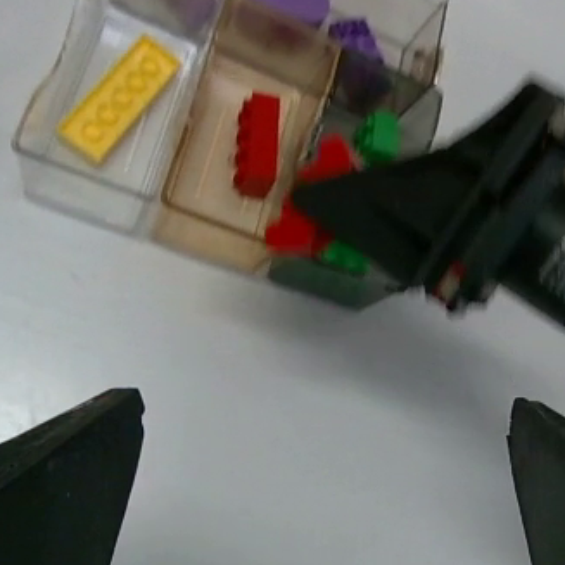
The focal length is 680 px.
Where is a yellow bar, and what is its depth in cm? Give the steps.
Location: (120, 97)
Endpoints: (99, 81), (139, 115)
Size in pixels = sqrt((139 - 99)^2 + (115 - 81)^2) = 52 px
Real size: about 3.3 cm
Depth = focal length * real size / size in pixels = 680 * 3.3 / 52 = 43.2 cm
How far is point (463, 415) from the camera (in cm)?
50.8
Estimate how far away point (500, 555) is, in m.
0.495
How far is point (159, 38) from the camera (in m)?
0.471
